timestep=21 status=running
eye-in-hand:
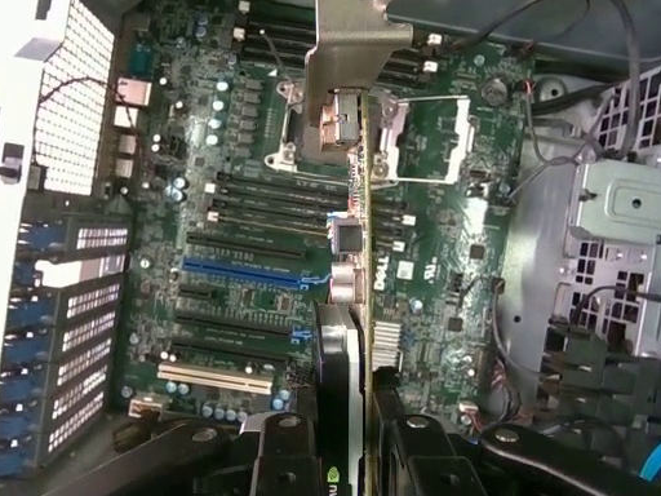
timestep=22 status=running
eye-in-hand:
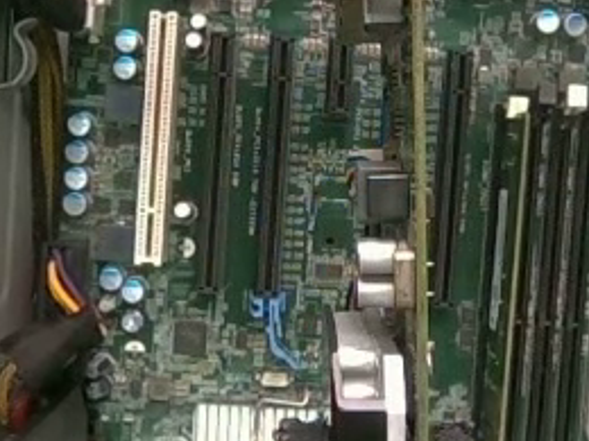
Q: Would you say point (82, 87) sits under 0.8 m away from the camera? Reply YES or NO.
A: YES
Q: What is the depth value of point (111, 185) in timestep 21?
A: 0.361 m
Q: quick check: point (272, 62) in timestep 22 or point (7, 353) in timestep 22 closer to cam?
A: point (7, 353) in timestep 22
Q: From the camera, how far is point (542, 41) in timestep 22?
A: 0.310 m
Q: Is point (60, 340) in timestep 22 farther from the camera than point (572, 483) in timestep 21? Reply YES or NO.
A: YES
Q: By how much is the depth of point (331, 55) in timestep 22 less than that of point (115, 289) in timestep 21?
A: 0.057 m
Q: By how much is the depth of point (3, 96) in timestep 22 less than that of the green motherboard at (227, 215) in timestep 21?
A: 0.109 m
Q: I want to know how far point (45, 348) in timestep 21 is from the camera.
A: 0.276 m
